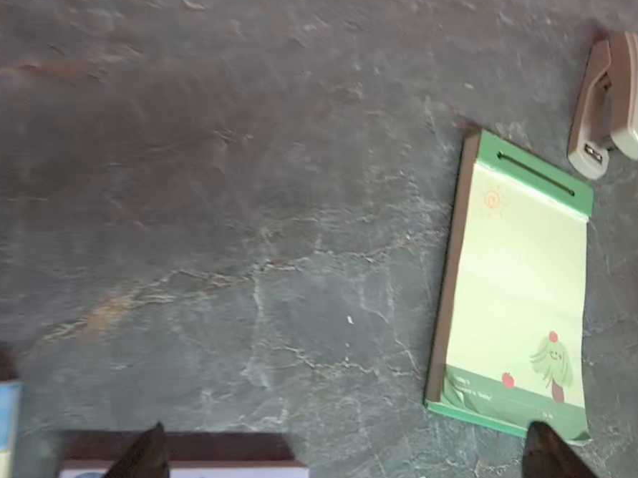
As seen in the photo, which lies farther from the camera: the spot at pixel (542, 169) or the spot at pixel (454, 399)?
the spot at pixel (542, 169)

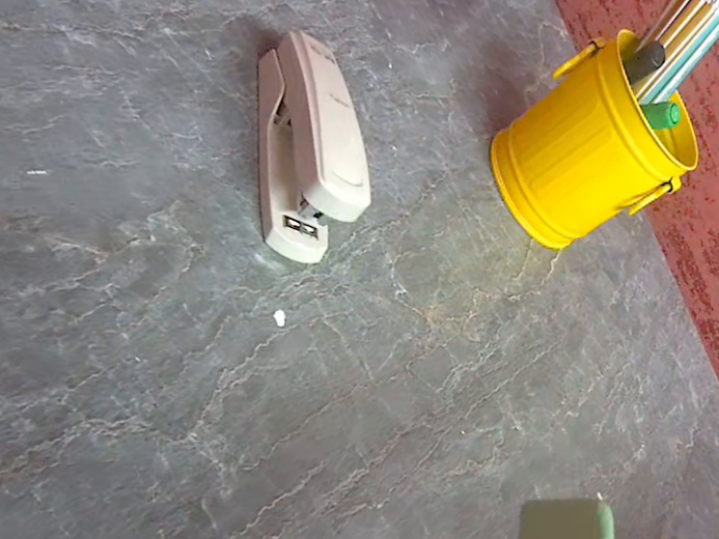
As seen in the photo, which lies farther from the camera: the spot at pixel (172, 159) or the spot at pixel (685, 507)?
the spot at pixel (685, 507)

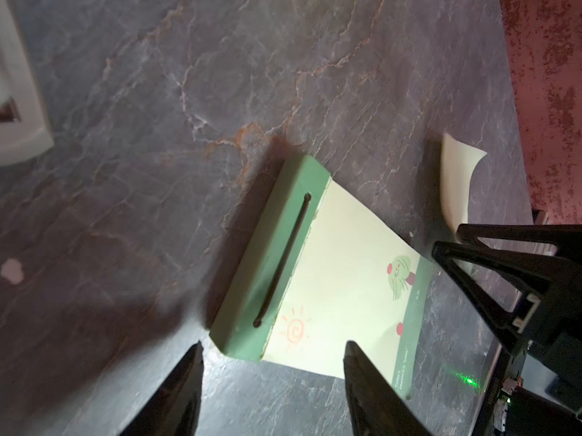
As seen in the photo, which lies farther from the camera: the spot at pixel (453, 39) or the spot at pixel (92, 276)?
the spot at pixel (453, 39)

